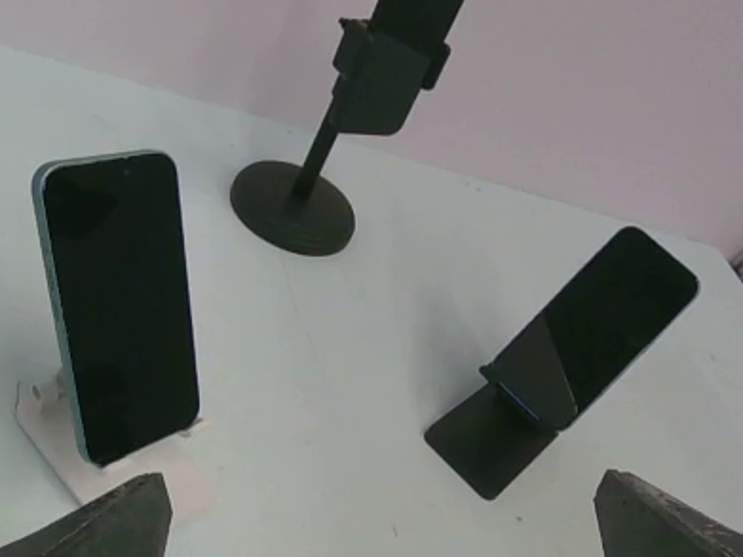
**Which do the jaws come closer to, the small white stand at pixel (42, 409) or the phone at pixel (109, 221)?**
phone

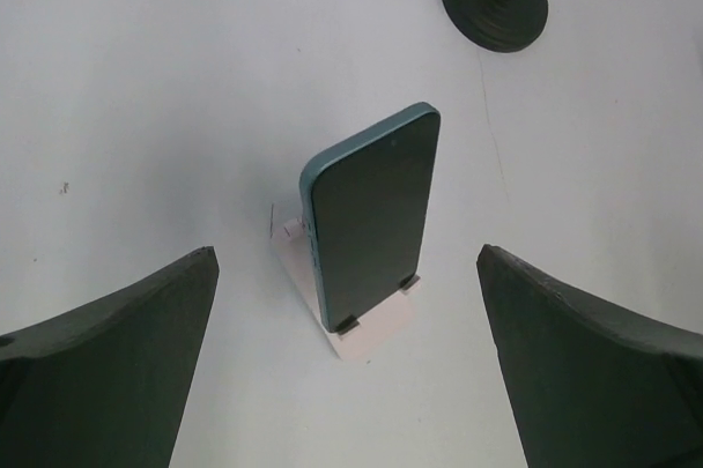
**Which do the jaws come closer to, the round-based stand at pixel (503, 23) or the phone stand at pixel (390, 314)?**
phone stand

